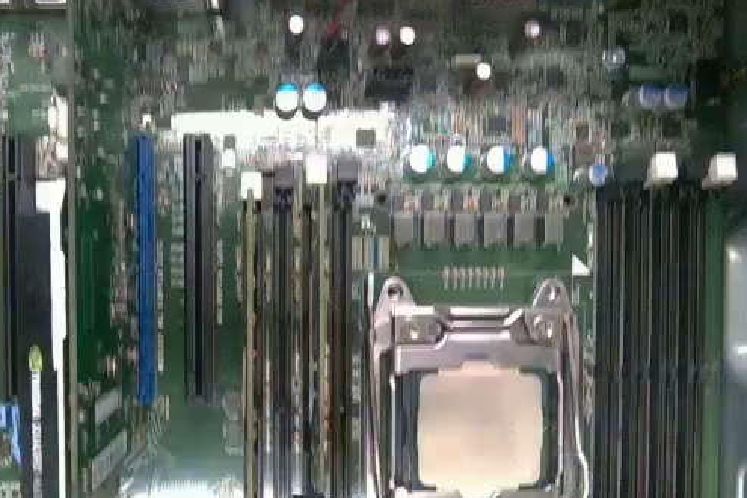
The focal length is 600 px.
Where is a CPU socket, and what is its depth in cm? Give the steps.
Location: (480, 464)
Edge pixels: (382, 422), (581, 422)
Size in the image = 581 - 382 = 199 px
Real size ~ 7.0 cm
Depth = focal length * real size / size in the image = 600 * 7.0 / 199 = 21.1 cm
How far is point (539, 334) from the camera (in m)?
0.205
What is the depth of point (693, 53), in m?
0.210
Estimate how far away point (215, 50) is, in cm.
20.6
